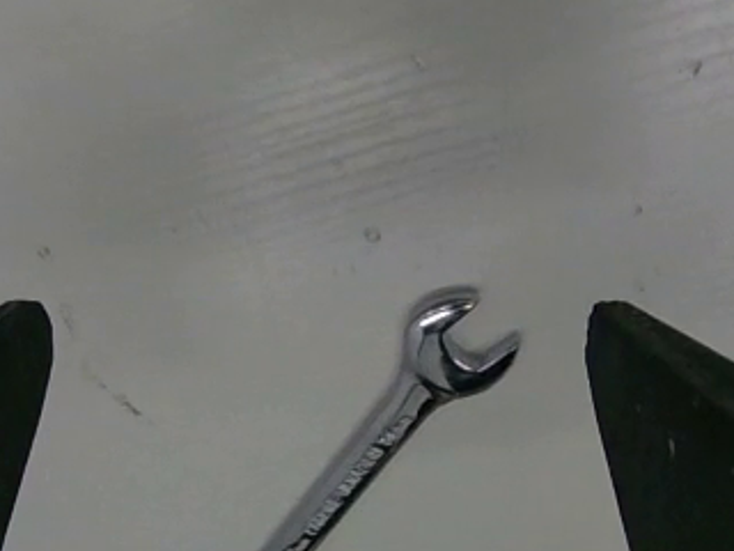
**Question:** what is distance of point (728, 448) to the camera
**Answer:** 96 mm

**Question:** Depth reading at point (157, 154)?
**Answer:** 227 mm

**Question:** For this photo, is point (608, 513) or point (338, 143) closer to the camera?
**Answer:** point (338, 143)

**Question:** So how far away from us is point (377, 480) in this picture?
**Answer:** 269 mm

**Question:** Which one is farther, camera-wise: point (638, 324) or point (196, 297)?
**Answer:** point (196, 297)

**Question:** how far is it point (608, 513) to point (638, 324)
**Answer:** 149 mm

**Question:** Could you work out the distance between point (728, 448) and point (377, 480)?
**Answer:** 181 mm

